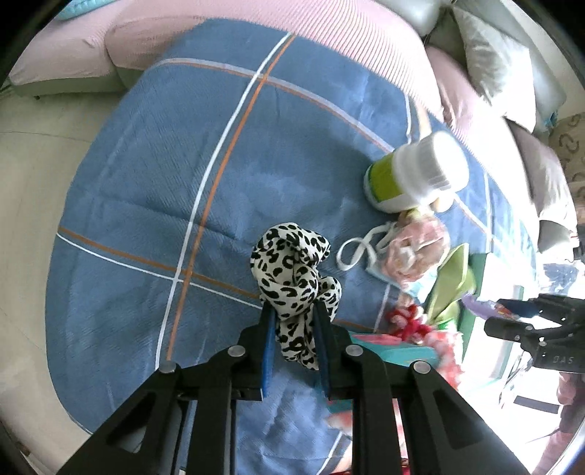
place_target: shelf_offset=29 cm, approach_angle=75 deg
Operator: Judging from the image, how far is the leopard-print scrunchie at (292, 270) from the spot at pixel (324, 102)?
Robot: 18.0 cm.
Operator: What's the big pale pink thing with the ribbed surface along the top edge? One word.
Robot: Sofa
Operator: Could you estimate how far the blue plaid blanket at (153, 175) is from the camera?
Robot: 14.0 cm.
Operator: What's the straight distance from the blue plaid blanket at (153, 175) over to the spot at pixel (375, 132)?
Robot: 22.0 cm.
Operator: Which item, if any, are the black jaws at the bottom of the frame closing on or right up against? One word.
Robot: Scrunchie
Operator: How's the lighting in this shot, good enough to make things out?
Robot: Yes, the scene is evenly and brightly lit, so things are easy to make out.
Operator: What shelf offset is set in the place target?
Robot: The shelf offset is set to 29 cm.
